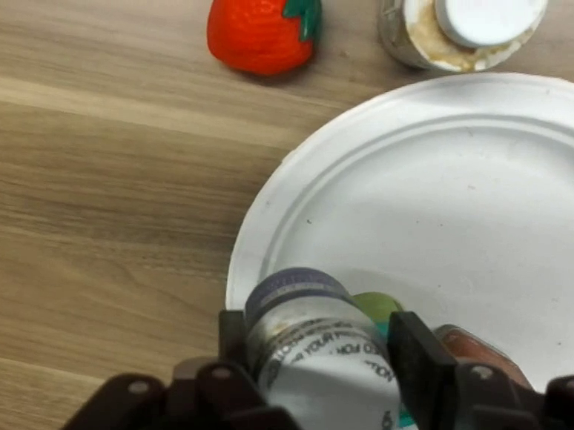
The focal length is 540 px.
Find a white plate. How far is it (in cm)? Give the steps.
Pixel: (483, 197)
Opposite edges: (459, 324), (523, 75)
Span in the image = sqrt((523 - 459)**2 + (324 - 75)**2) = 257 px
Real span ~ 12.2 cm
Distance = focal length * real span / span in the image = 540 * 12.2 / 257 = 25.6 cm
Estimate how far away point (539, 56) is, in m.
0.23
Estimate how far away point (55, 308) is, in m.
0.31
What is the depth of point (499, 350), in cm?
27.6
